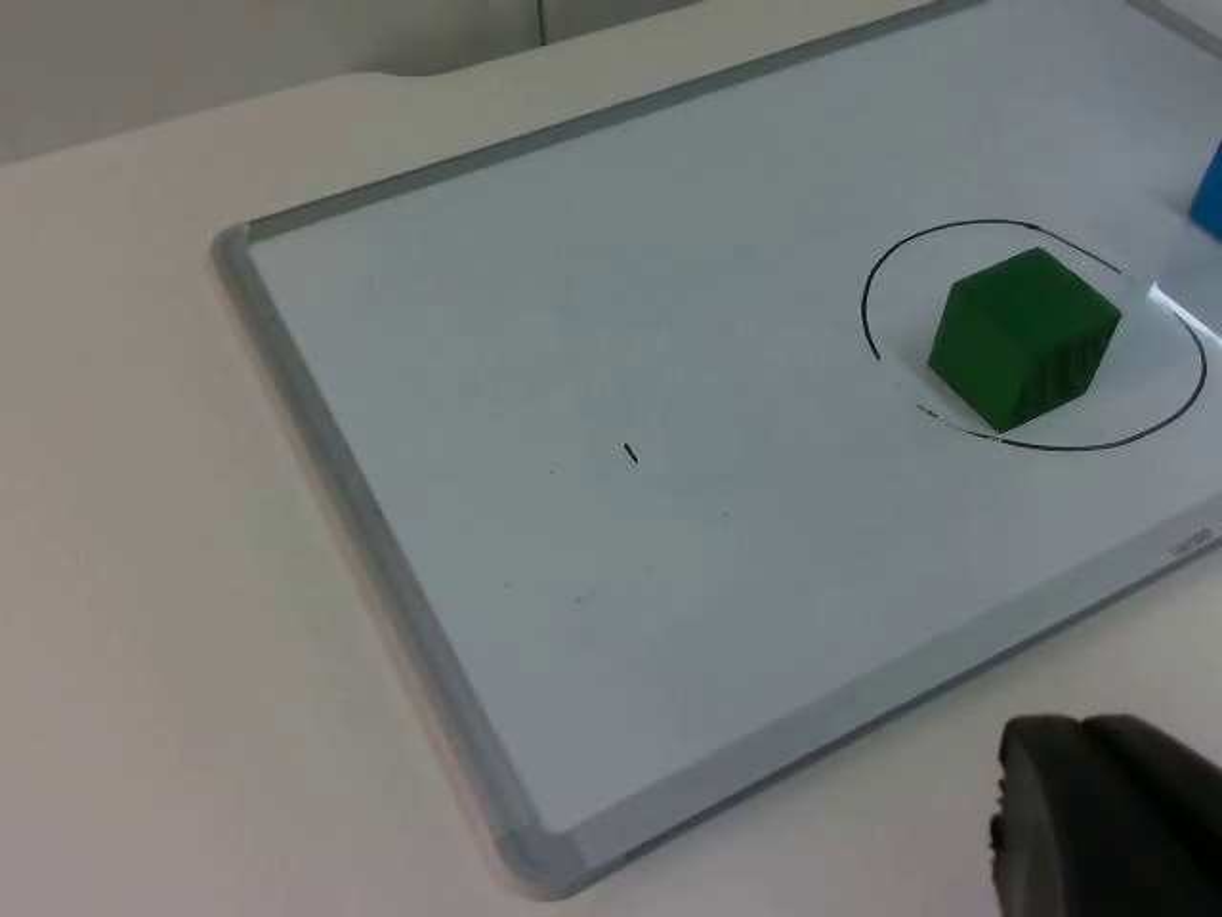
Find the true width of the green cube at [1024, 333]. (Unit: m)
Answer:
I'd put it at 0.075 metres.
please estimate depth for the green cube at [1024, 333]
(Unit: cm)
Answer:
That's 47.7 centimetres.
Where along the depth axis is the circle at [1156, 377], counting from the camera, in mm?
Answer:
It's about 528 millimetres away.
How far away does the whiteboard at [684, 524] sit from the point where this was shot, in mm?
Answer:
Around 482 millimetres.
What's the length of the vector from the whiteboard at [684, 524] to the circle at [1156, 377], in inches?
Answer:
Best guess: 8.9 inches.
